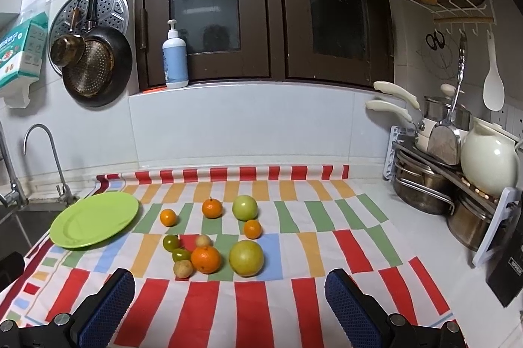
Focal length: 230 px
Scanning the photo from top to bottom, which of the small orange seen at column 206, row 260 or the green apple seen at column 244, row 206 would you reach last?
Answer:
the small orange
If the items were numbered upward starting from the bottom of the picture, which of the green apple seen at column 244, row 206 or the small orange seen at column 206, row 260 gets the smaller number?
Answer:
the small orange
